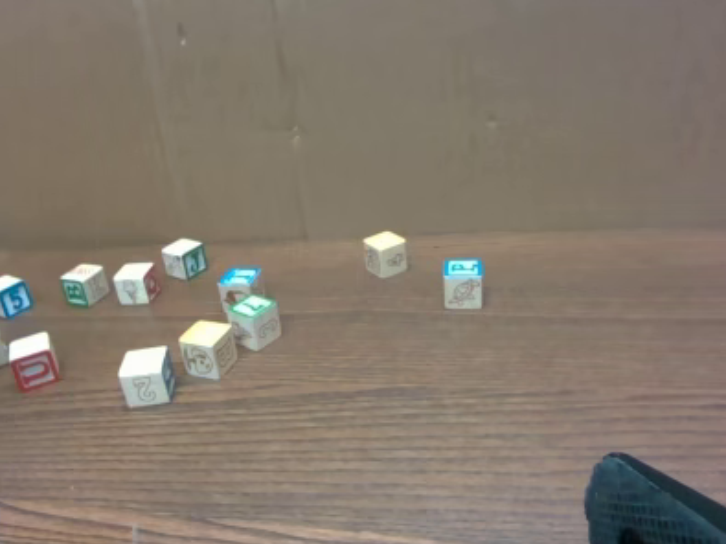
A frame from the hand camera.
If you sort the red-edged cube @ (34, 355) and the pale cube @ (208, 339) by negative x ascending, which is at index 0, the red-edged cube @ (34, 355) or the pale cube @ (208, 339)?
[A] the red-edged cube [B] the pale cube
[B] the pale cube
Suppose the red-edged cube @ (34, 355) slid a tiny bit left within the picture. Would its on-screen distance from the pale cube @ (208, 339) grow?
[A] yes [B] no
[A] yes
